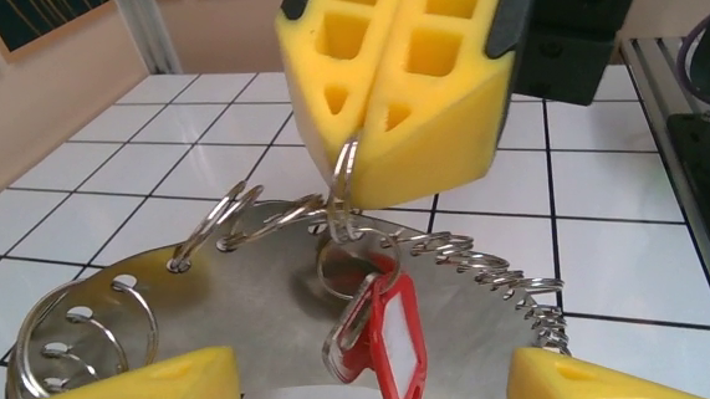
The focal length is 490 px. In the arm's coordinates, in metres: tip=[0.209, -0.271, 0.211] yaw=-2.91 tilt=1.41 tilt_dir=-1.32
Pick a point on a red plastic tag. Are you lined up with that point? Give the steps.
Red plastic tag: at (393, 344)
Spot straight below the gripper: below the picture
Error right in the picture ≈ 0.003 m
Error up in the picture ≈ 0.018 m
Picture right, in the arm's axes = (cos(yaw), sin(yaw)) = (cos(-2.91), sin(-2.91)) = (-0.973, -0.230)
Picture up, in the arm's axes = (-sin(yaw), cos(yaw)) = (0.230, -0.973)
Move = error right × picture right + error up × picture up = 0.003 × (-0.973, -0.230) + 0.018 × (0.230, -0.973) = (0.001, -0.018) m
New position = tip + move = (0.209, -0.271) + (0.001, -0.018) = (0.210, -0.289) m
Length of the move = √(0.001² + (-0.018)²) = 0.018 m
Lined up (within 0.02 m)? 0.018 < 0.02, so yes
